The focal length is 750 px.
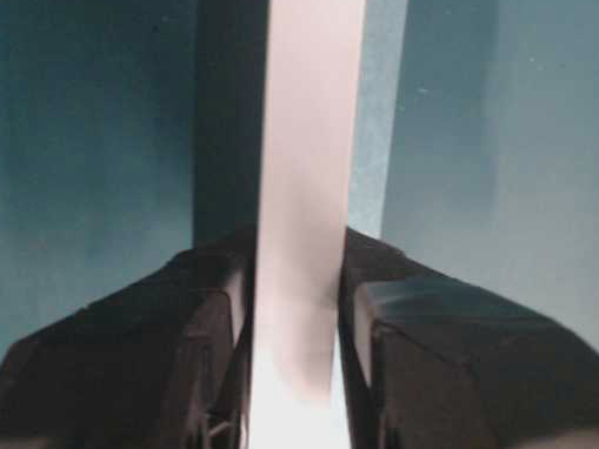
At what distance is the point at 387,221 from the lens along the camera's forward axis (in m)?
0.181

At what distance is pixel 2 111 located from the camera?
0.558ft

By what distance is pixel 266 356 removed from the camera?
0.137 metres

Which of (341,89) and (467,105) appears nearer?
(341,89)

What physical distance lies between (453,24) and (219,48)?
0.053 metres

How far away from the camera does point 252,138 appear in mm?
172

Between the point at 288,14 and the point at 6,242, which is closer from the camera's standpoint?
the point at 288,14

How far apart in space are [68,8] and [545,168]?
0.115m

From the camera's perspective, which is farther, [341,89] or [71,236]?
[71,236]

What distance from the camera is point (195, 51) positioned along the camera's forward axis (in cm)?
16.7

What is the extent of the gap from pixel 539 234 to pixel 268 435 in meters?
0.084

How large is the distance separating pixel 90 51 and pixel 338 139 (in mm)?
72

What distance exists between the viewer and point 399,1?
0.166 metres

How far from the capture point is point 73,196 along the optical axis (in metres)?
0.176

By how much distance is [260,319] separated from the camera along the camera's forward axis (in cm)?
13.4

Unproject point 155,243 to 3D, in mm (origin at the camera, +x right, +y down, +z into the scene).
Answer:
(-34, 5, 180)

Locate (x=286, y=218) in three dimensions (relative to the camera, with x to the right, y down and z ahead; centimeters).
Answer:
(-0.2, -0.1, 12.9)
